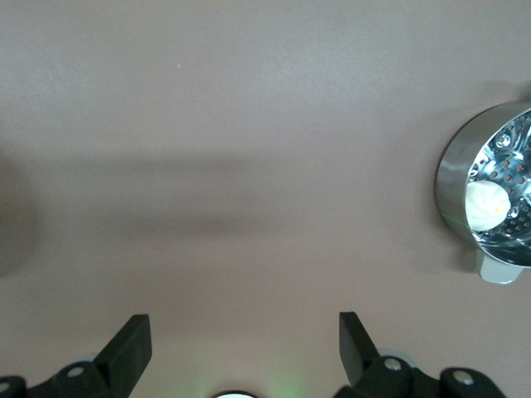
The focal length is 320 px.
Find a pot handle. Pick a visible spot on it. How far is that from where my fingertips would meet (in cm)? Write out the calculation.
Where the fingertips would meet: pixel (246, 317), depth ≈ 16.4 cm
Pot handle: pixel (494, 271), depth ≈ 48.7 cm
Forward = object depth − fingertip depth = 48.7 − 16.4 = 32.3 cm
Right of the fingertips ≈ 35.9 cm
Down from the fingertips ≈ 5.0 cm
Straight-line distance = √(forward² + right² + down²) = √(32.3² + 35.9² + 5.0²) = 48.5 cm
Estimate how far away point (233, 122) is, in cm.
48.5
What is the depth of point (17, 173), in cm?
50.7
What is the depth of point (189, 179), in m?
0.509
